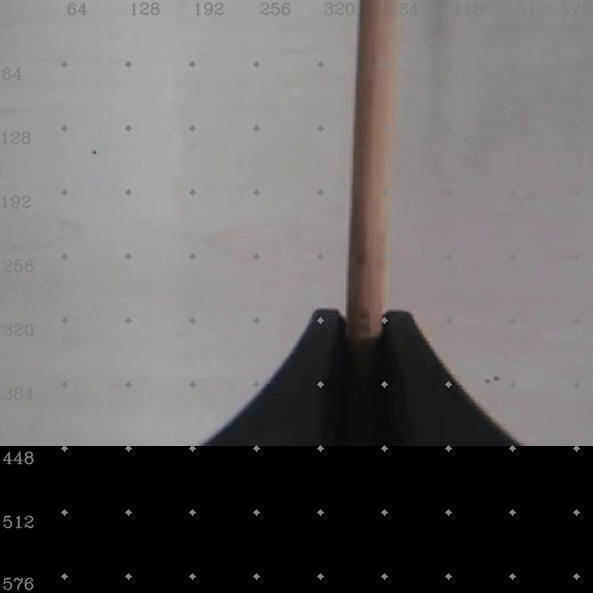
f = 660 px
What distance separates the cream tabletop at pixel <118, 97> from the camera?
7.0 inches
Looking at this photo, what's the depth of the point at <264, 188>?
7.2 inches
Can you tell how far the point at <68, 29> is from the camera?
6.8 inches
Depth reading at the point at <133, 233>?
7.5 inches
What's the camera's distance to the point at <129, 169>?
7.2 inches
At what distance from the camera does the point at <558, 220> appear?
7.0 inches
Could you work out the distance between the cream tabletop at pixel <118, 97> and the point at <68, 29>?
0.8 inches
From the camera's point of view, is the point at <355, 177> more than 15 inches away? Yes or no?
no
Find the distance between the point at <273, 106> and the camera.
6.9 inches
